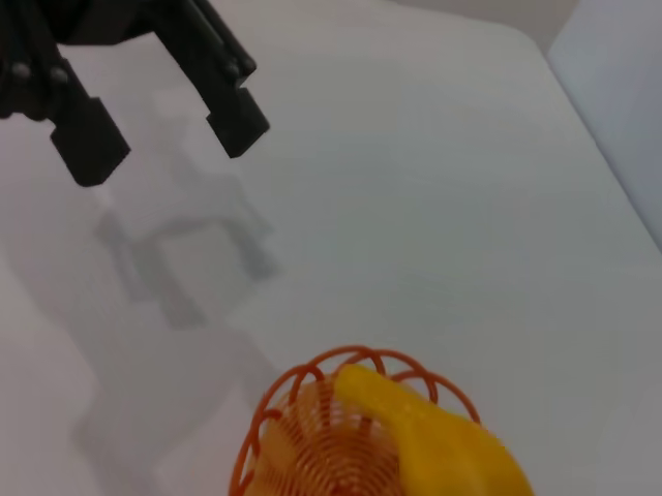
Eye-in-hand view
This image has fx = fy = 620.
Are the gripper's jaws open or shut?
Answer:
The jaws are open, with a gap between them.
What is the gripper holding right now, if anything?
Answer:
Nothing
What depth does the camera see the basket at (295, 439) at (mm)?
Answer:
267 millimeters
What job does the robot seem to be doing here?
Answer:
Moving a yellow object into or out of a basket
